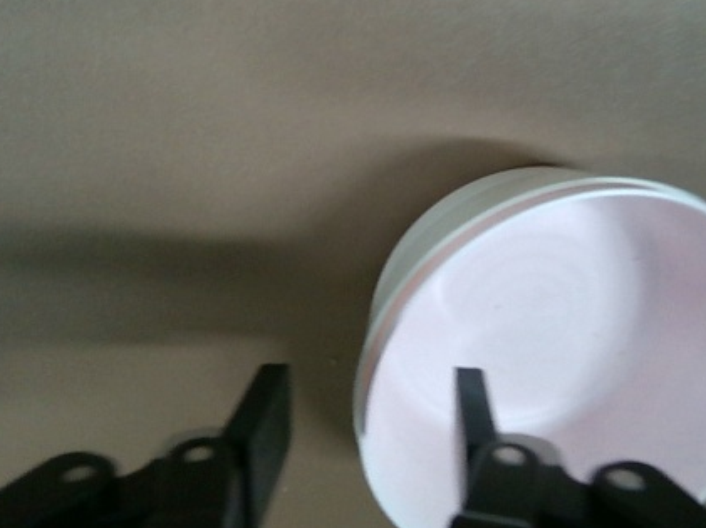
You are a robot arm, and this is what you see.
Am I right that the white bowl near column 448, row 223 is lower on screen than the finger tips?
no
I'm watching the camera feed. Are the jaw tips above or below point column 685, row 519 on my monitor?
above
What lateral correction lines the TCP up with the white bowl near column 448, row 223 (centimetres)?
right: 2
